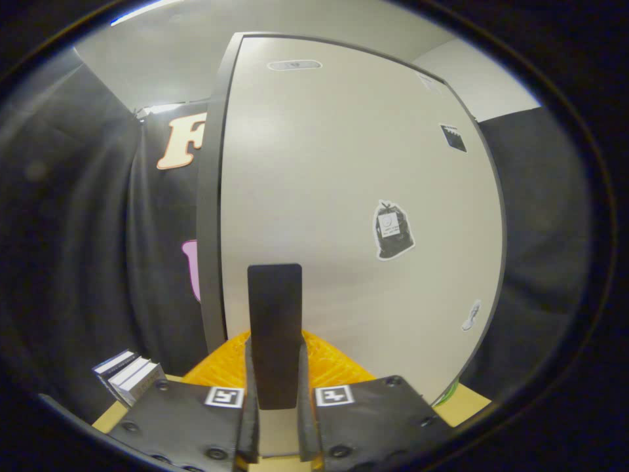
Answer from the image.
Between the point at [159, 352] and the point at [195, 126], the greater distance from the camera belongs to the point at [195, 126].
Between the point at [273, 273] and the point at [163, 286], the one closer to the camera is the point at [273, 273].
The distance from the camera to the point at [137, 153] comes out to 63 centimetres.
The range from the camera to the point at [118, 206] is 56 centimetres.
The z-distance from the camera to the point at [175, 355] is 58 centimetres.
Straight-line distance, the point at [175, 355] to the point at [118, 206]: 72 centimetres.
